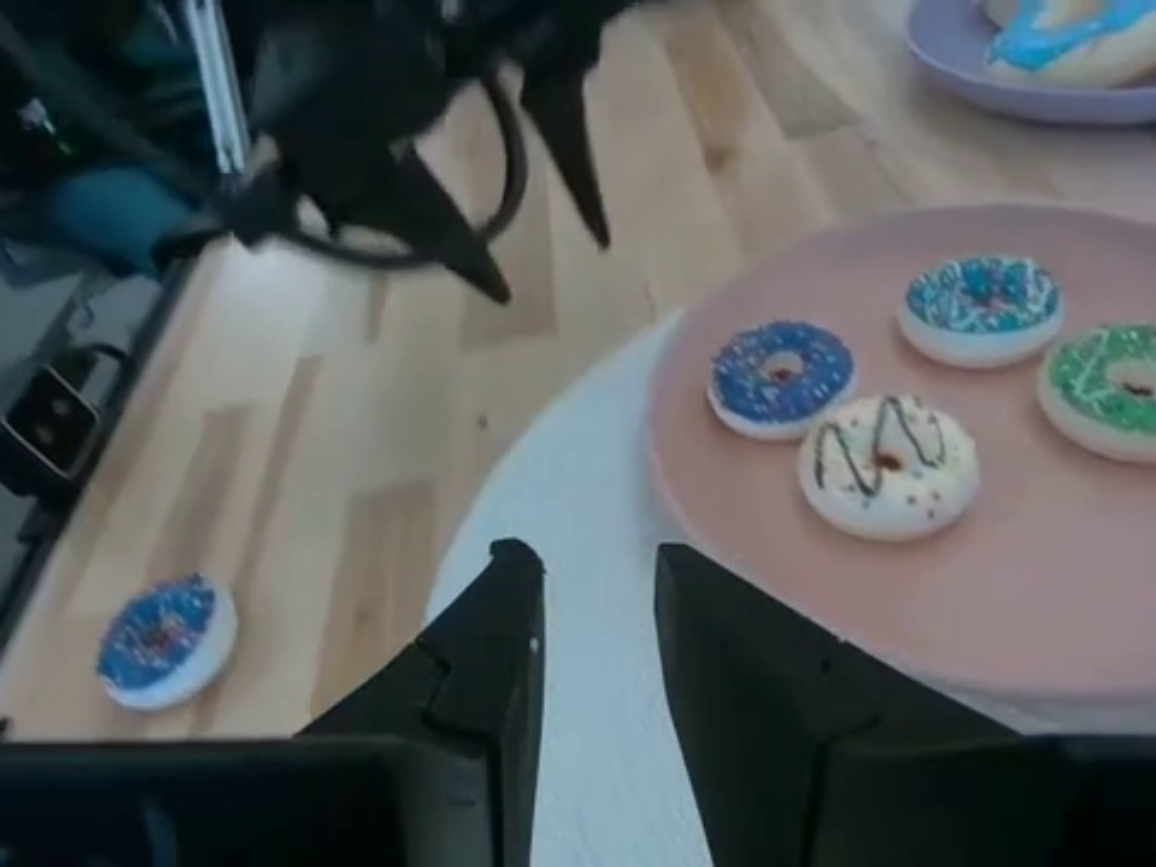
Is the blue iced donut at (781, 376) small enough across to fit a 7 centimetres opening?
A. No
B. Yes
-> B
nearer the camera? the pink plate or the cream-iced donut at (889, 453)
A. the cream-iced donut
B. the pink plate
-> B
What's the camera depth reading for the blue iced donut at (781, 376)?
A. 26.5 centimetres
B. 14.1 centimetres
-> A
